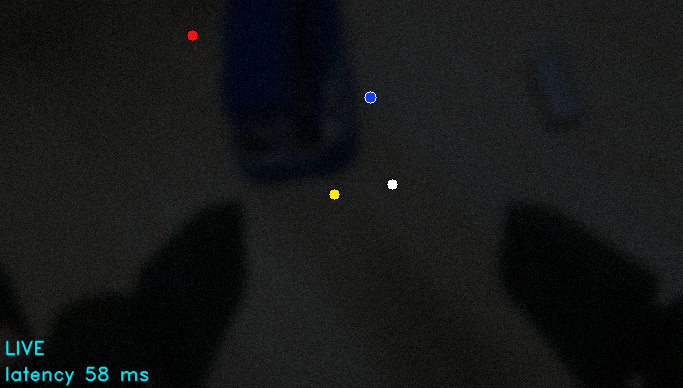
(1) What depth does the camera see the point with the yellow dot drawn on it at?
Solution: I'd say 17.8 cm.
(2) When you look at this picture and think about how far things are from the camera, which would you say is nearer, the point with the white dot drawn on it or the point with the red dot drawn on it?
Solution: That's the point with the white dot drawn on it.
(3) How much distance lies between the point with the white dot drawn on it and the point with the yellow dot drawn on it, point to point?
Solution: I get 2.6 cm.
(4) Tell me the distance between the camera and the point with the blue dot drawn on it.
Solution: Roughly 19.0 cm from the viewpoint.
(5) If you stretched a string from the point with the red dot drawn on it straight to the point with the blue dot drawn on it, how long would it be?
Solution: Just about 11.5 cm.
